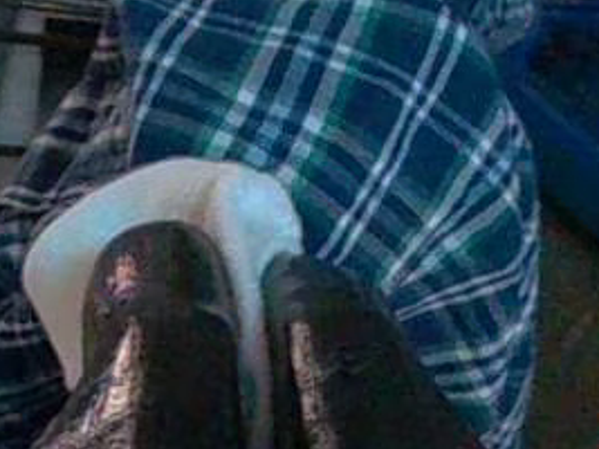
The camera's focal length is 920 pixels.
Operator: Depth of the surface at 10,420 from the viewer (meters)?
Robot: That's 0.135 m.
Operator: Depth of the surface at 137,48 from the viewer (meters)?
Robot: That's 0.123 m.
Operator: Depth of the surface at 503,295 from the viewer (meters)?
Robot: That's 0.147 m.
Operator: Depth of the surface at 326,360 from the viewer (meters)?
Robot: That's 0.070 m.
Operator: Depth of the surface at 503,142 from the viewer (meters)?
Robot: That's 0.144 m.
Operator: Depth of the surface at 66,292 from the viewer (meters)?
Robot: That's 0.111 m.
